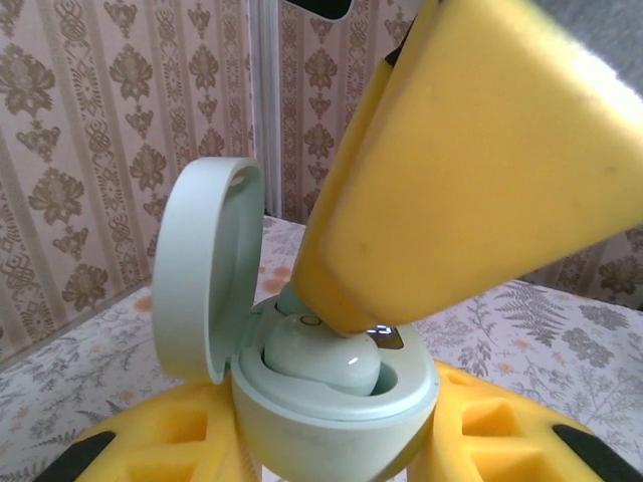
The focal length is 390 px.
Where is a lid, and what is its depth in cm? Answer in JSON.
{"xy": [204, 270], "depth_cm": 5.2}
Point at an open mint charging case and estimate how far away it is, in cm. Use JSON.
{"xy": [336, 417], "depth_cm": 5.7}
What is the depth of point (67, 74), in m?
0.47
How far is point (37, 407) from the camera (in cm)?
40.0
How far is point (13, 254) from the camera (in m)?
0.46
